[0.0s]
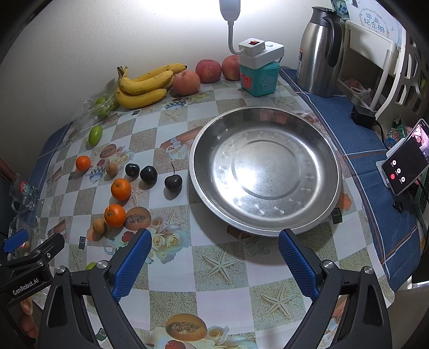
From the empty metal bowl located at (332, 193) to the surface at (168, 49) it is 55.5 centimeters.
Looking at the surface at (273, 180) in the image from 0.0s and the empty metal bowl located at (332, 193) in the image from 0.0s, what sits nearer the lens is the empty metal bowl located at (332, 193) in the image from 0.0s.
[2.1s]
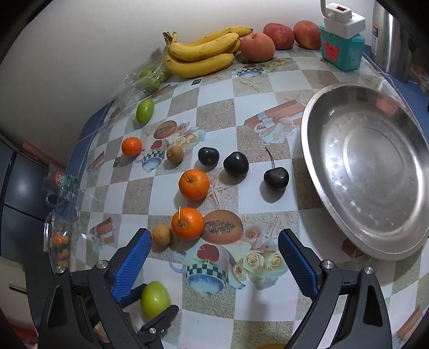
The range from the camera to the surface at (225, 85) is 26.3 centimeters.
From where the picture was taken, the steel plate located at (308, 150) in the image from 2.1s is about 14.1 centimeters away.
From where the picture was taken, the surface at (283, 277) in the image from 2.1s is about 13.7 centimeters away.
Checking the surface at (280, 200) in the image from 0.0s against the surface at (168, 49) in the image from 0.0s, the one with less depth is the surface at (280, 200) in the image from 0.0s.
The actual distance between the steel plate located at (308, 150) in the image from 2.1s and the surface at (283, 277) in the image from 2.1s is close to 13.0 centimeters.
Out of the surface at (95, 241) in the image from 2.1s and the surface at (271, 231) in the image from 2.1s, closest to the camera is the surface at (271, 231) in the image from 2.1s.
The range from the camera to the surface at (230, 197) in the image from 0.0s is 23.3 centimeters.
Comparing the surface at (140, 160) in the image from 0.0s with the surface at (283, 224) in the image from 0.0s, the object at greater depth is the surface at (140, 160) in the image from 0.0s.
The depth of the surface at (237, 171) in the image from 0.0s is 25.4 centimeters.
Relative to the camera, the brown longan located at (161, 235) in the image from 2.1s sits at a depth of 18.4 centimeters.
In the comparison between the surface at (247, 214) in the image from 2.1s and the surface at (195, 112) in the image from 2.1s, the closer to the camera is the surface at (247, 214) in the image from 2.1s.
